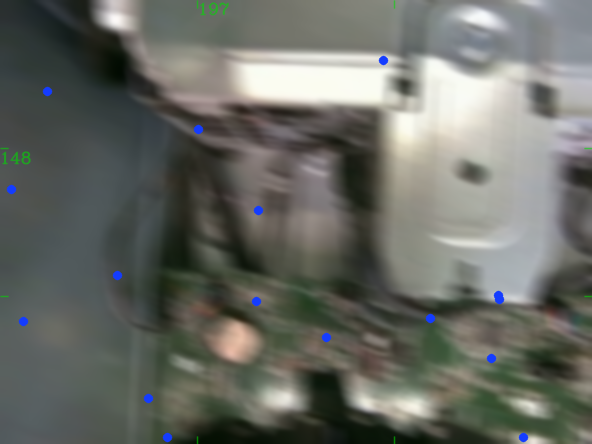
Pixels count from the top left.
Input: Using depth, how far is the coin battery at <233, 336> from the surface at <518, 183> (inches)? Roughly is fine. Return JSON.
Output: {"answer_in": 5}
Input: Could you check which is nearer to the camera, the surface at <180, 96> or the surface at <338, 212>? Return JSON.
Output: {"answer": "surface at <180, 96>"}
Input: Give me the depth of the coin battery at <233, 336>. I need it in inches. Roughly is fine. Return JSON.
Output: {"answer_in": 8}
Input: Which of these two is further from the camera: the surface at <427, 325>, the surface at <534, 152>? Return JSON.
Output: {"answer": "surface at <427, 325>"}
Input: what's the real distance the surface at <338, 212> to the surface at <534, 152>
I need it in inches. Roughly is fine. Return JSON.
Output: {"answer_in": 4}
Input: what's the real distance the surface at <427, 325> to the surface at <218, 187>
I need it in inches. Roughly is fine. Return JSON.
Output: {"answer_in": 5}
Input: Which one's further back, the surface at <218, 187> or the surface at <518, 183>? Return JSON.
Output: {"answer": "surface at <218, 187>"}
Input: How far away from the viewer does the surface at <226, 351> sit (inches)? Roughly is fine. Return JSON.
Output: {"answer_in": 8}
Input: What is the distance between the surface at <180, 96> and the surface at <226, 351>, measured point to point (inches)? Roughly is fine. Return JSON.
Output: {"answer_in": 5}
